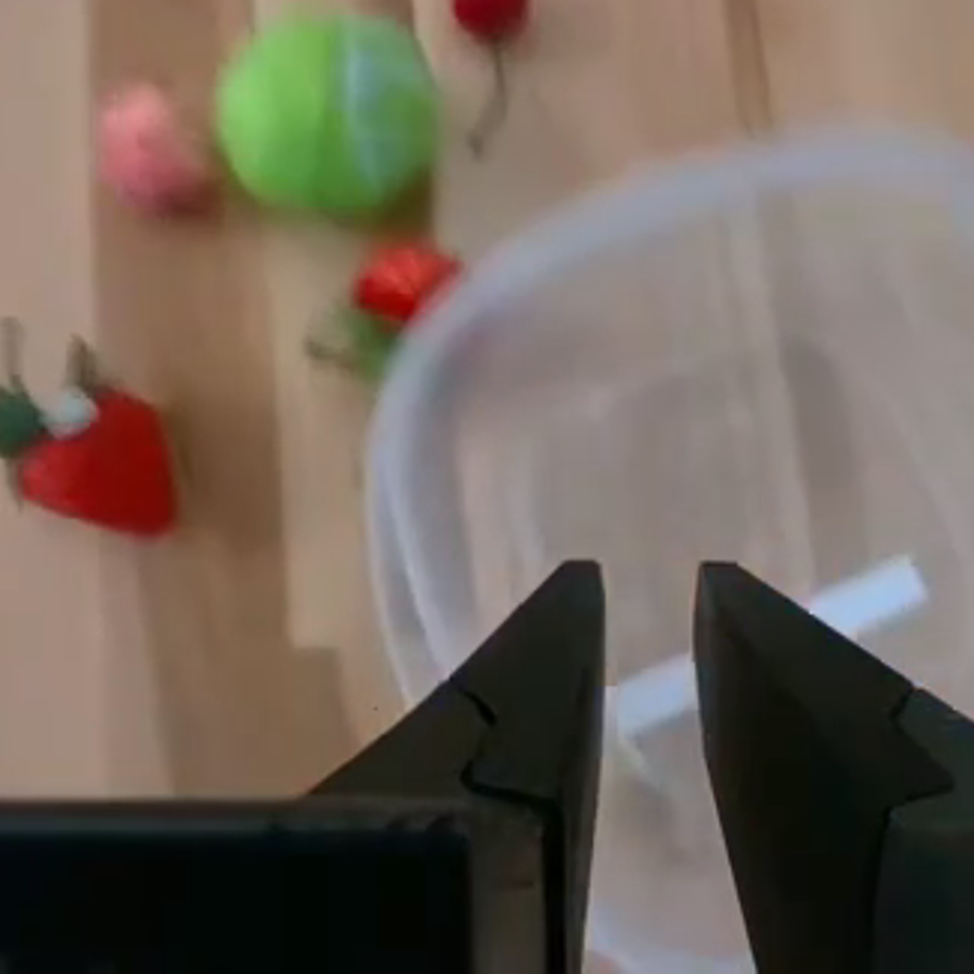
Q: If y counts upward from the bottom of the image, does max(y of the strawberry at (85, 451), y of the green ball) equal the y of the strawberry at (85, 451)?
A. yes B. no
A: B.
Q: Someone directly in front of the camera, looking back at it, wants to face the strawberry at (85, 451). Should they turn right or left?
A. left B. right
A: B.
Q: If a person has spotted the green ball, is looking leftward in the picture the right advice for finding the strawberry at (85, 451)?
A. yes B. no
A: A.
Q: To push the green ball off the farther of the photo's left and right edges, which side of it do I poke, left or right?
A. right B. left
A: B.
